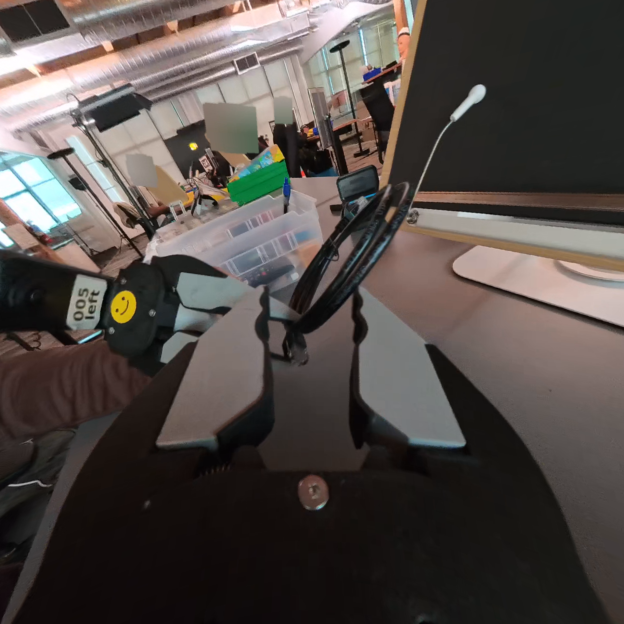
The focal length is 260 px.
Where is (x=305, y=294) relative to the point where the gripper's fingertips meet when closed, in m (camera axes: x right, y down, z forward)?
(-0.004, 0.000, 0.053)

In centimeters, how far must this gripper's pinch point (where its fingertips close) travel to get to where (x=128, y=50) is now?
670.1

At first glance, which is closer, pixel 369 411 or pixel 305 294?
pixel 369 411

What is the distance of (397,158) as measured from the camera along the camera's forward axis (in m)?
0.258

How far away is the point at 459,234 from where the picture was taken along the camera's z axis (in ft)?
0.637

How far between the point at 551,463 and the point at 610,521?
2.6 centimetres

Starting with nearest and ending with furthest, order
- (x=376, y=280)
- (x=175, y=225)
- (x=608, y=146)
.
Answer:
(x=608, y=146)
(x=376, y=280)
(x=175, y=225)

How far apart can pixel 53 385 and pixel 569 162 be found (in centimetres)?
48.5

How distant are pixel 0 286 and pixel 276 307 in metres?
0.142

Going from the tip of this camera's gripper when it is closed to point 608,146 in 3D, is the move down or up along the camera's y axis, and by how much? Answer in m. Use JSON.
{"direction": "up", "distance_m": 0.072}

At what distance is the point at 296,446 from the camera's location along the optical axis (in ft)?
0.649

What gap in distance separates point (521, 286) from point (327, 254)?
0.184m

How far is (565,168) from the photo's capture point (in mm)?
151

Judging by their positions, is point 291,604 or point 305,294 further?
point 305,294

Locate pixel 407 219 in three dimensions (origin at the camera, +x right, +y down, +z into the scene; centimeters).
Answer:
(8.3, -8.0, 22.8)

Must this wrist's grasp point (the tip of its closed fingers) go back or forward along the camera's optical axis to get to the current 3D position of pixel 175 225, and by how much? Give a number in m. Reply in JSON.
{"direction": "forward", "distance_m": 1.332}

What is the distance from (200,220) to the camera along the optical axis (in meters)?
1.246

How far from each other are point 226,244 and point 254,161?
0.985m

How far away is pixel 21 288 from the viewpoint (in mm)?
144

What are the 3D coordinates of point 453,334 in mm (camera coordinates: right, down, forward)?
(124, 20, 230)

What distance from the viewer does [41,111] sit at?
4423 mm

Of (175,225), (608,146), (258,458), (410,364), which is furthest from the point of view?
(175,225)

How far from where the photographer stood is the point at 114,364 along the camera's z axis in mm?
288

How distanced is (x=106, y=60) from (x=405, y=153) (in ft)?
21.565

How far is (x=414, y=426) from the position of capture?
66 millimetres

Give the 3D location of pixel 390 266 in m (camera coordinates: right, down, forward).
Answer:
(0.105, -0.061, 0.352)

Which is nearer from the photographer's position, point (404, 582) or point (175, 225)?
point (404, 582)
